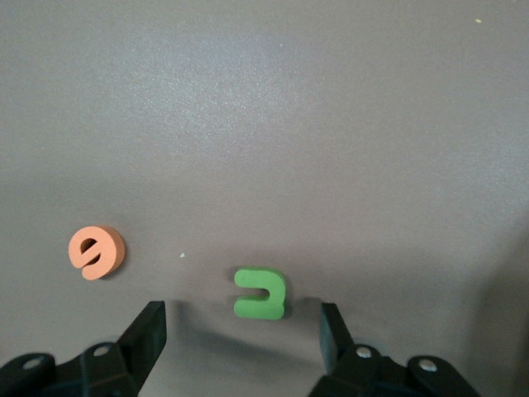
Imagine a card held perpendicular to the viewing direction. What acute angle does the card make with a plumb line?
approximately 83°

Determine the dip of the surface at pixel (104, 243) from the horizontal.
approximately 1°

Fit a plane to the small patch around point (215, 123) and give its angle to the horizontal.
approximately 0°

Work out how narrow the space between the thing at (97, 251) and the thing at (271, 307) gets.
approximately 5.8 centimetres

